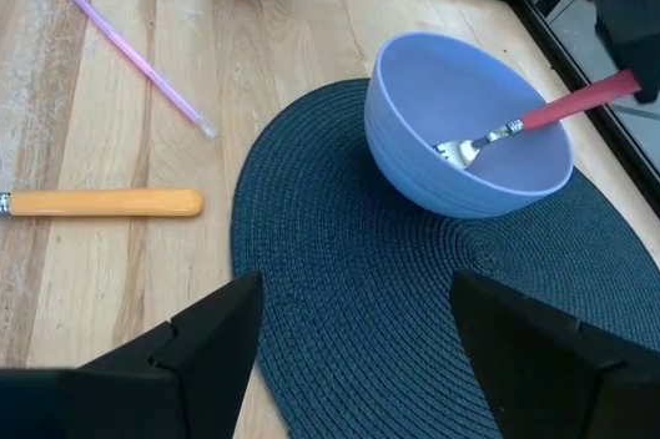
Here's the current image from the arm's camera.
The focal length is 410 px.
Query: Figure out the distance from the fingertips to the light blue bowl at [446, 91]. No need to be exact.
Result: The straight-line distance between the gripper tips and the light blue bowl at [446, 91] is 261 millimetres.
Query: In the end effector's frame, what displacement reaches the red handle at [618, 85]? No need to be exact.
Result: In gripper coordinates, the offset from the fingertips to the red handle at [618, 85] is 187 millimetres to the right, 44 millimetres up and 180 millimetres forward.
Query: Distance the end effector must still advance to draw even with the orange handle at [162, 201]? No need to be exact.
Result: To be level with the orange handle at [162, 201], the gripper must still advance 123 millimetres.
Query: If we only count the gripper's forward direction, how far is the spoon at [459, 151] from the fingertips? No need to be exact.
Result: Projected onto the approach axis, the distance from the fingertips to the spoon at [459, 151] comes to 204 millimetres.
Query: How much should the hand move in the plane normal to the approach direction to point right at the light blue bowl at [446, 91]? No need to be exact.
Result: The alignment correction needed for the light blue bowl at [446, 91] in the end effector's frame is 92 millimetres to the right and 36 millimetres up.
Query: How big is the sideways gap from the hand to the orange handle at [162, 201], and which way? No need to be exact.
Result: The sideways correction needed to align the end effector with the orange handle at [162, 201] is 99 millimetres to the left.
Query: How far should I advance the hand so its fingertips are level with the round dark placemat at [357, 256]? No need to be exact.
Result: The axial distance from the jaws to the round dark placemat at [357, 256] is 142 millimetres.
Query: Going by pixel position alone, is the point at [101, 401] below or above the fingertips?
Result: The point at [101, 401] appears below the fingertips in the picture.
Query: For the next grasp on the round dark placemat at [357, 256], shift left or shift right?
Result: To reach the round dark placemat at [357, 256], the hand has to go right.
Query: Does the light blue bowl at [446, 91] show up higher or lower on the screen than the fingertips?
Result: The light blue bowl at [446, 91] is higher in the image.
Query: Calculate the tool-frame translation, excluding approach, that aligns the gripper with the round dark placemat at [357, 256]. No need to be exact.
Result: Aligning the claw with the round dark placemat at [357, 256] in gripper coordinates takes 15 millimetres to the right and 62 millimetres down.
